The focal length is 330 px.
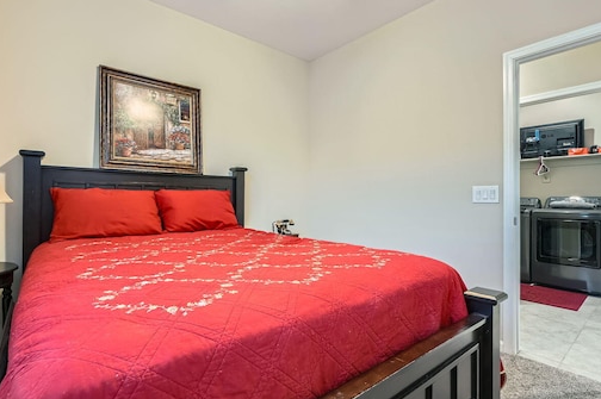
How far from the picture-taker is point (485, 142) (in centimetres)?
253

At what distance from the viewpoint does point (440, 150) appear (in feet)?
9.17

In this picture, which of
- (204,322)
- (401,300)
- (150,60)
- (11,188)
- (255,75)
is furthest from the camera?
(255,75)

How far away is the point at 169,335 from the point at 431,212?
8.43ft

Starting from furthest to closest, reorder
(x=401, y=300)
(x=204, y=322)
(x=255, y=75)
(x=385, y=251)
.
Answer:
(x=255, y=75)
(x=385, y=251)
(x=401, y=300)
(x=204, y=322)

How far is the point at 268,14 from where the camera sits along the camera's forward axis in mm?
3012

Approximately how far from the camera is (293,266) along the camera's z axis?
1.32 meters

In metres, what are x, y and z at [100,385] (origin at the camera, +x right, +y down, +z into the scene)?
(-0.34, 0.31, 0.55)

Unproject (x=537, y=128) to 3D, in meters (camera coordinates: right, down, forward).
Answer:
(3.08, -0.93, 4.49)

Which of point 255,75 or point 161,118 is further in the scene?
point 255,75

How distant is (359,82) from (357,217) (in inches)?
53.9

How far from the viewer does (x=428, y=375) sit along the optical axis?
3.60 feet

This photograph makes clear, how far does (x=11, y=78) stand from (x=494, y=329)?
3119 mm

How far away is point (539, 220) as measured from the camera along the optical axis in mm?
4118

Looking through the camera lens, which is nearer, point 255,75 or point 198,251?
point 198,251

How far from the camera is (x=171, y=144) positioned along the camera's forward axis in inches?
113

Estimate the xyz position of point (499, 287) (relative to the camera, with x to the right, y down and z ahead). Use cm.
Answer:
(140, 63, 241)

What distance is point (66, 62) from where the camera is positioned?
240 cm

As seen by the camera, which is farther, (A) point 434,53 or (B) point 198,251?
(A) point 434,53

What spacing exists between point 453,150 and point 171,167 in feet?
7.67

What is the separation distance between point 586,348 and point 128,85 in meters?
3.94

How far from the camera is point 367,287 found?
1.10 metres

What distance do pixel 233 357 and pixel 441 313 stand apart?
36.7 inches
